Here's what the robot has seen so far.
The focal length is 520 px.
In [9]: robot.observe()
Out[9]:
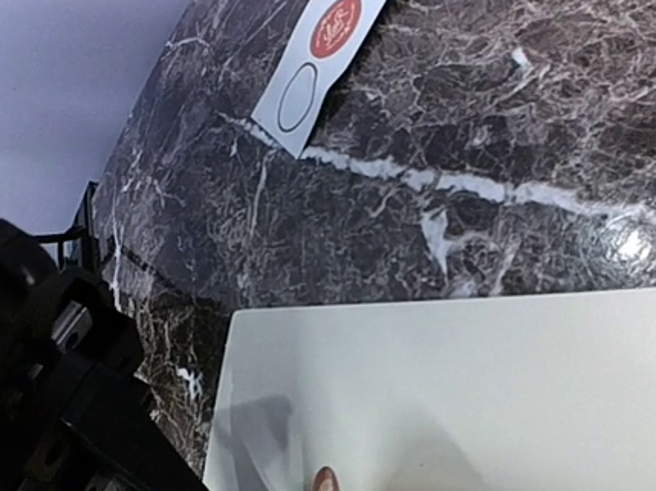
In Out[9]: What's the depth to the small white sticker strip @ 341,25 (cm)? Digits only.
21.0
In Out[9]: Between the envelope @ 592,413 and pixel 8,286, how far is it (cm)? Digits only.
10.1
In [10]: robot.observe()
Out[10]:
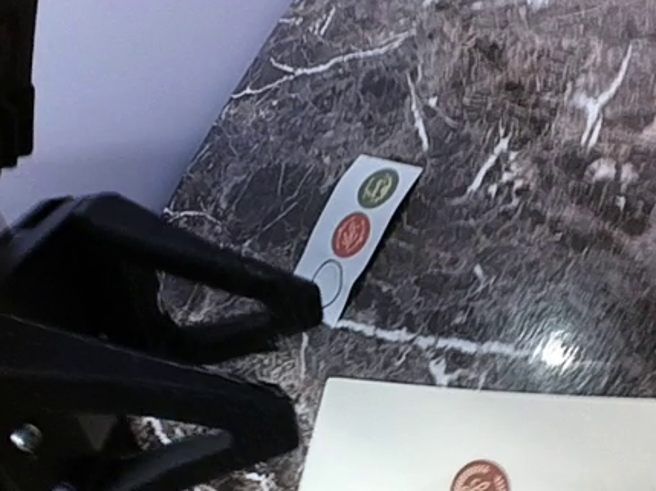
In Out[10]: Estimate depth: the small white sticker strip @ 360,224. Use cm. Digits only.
33.9
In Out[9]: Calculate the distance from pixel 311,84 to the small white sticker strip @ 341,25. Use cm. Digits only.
2.9
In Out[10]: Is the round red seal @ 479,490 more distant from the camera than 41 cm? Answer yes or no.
no
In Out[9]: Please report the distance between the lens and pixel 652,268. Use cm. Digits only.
9.0
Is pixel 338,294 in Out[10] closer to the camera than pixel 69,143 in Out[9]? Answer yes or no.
yes
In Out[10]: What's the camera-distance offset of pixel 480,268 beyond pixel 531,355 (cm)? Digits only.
4.1
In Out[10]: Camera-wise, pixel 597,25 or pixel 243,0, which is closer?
pixel 597,25
